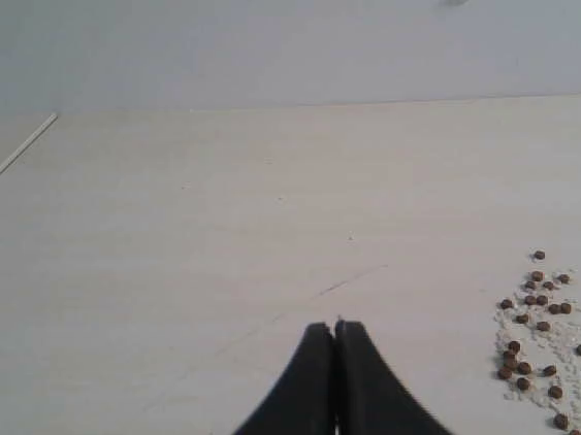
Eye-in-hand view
**Question:** Find: distance between gripper tips and the beans at 543,326. Use cm. Answer in JSON.
**Answer:** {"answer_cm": 27.0}

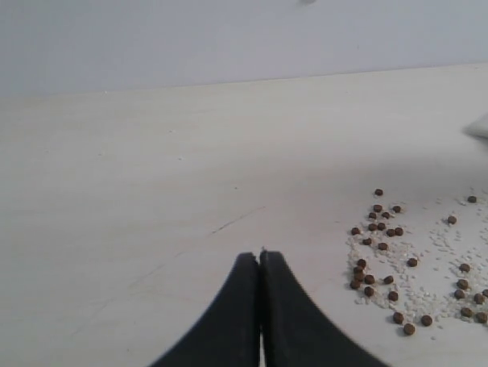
**Question:** Find: distance between gripper tips and the beans at 386,250. Use cm. Answer in JSON.
**Answer:** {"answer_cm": 26.1}

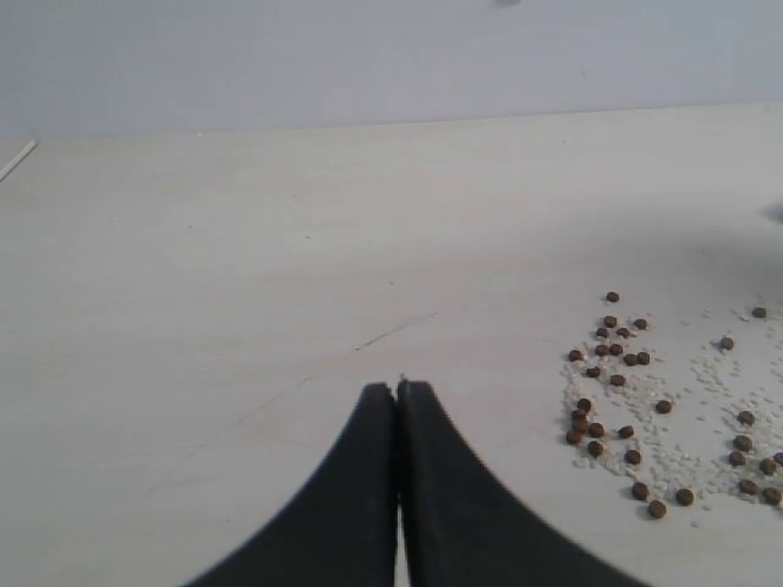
**Question:** Find: distance between gripper tips and the beans at 617,379. Use cm. Answer in JSON.
**Answer:** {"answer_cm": 26.6}

